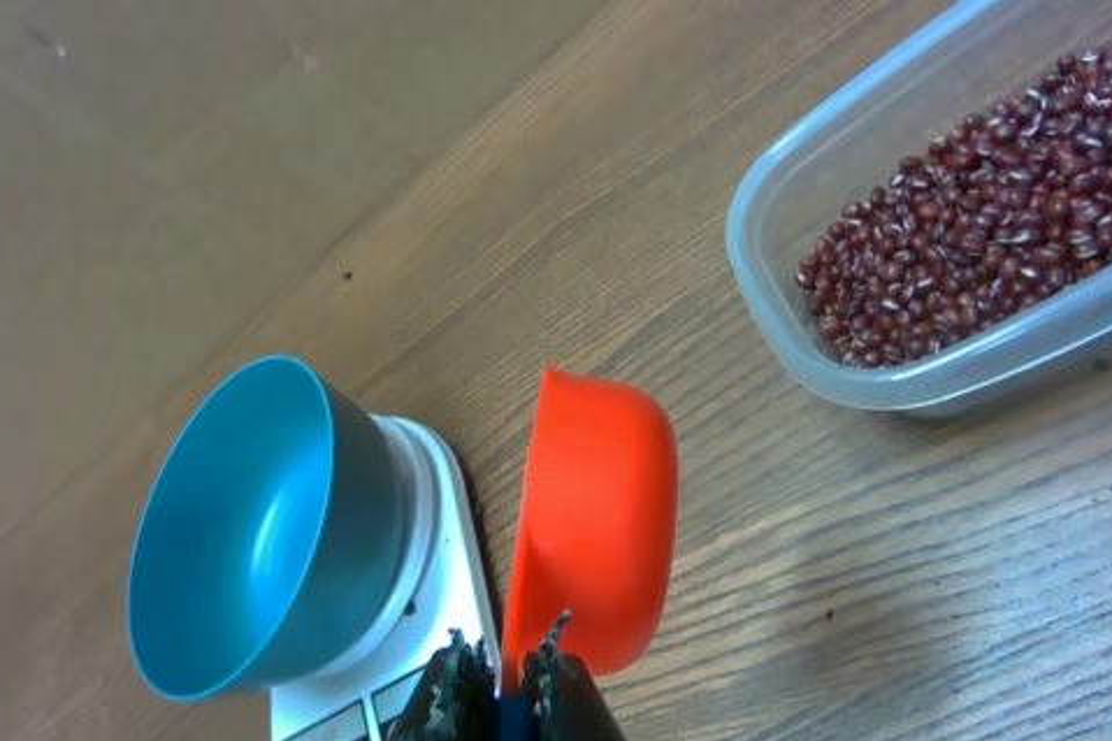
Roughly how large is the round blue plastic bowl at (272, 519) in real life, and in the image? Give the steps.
Physical span ~ 15.8 cm
Edges: (171, 697), (351, 405)
Span in pixels = sqrt((351 - 171)**2 + (697 - 405)**2) = 343 px
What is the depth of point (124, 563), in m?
0.645
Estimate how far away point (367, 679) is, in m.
0.375
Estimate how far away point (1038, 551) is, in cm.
24.2
